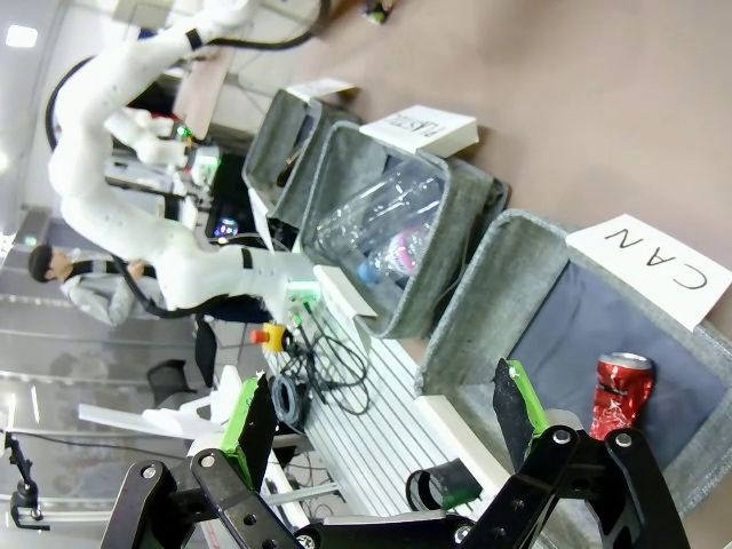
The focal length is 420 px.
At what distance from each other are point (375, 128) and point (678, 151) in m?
0.368

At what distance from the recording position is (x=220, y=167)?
181.0 centimetres

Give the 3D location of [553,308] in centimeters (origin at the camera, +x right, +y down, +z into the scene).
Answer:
(18.8, 2.7, 40.3)

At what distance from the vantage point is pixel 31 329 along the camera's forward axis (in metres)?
2.976

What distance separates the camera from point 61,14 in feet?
9.143

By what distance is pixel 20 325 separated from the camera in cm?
290.9

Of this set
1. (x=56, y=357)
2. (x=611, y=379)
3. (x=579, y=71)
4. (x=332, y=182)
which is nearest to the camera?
(x=611, y=379)

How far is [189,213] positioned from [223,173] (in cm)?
33.6

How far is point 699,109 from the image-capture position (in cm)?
28.2

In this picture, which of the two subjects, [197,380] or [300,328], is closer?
[300,328]

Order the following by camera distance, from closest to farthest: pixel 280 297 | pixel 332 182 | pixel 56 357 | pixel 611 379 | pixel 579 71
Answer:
pixel 611 379
pixel 579 71
pixel 332 182
pixel 280 297
pixel 56 357

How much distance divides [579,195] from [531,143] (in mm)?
92

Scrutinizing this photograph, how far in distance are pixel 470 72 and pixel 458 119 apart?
4.33 inches

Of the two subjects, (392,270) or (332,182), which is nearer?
(392,270)

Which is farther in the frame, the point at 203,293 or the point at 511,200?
the point at 203,293

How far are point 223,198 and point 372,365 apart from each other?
140.5 centimetres

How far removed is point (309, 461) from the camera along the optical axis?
1.010m

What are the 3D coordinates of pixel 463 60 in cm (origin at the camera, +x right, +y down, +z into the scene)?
(13.5, -32.4, 53.7)

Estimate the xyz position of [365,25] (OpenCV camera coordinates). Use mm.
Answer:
(-12, -532, 750)

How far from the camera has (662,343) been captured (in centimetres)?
30.6

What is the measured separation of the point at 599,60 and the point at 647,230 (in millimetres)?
218

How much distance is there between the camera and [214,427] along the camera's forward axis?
1.018m

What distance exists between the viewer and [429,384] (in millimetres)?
428
